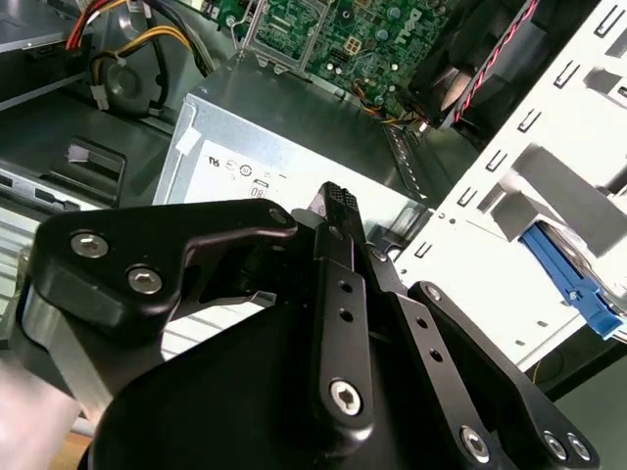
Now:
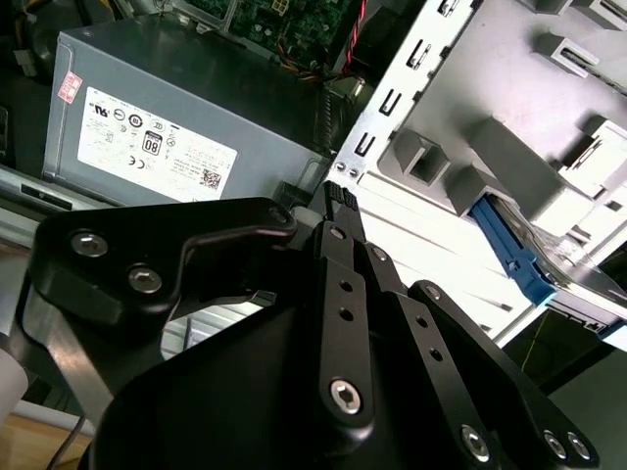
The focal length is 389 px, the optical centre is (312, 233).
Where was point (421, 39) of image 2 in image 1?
[533, 108]
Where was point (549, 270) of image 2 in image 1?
[611, 301]
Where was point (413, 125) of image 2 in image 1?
hidden
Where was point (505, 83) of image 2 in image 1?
[557, 116]
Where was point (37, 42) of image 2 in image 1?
[110, 77]
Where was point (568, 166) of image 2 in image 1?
[614, 194]
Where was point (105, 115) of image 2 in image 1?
[217, 165]
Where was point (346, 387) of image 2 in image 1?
on the gripper
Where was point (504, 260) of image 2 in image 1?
[563, 289]
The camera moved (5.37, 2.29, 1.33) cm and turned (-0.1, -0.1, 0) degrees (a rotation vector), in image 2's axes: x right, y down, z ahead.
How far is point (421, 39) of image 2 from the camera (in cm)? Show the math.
In image 1: (533, 108)
Lens distortion: small
Without the rotation = (533, 108) rotated by (0.1, 0.1, 0) degrees = (534, 107)
Parallax in x = 534 - 421 = 113 px
Pixels from centre = 534 - 312 = 222 px
Depth = (focal length · move right - pixels from centre · move ahead) / parallax = (389 · 5.37 - 222 · 1.33) / 113 = (2088.93 - 295.26) / 113 = 1793.67 / 113 = 15.9 cm
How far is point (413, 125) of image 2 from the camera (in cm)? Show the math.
In image 1: hidden, so can't triangulate
Depth by eye ≈ 34.7 cm
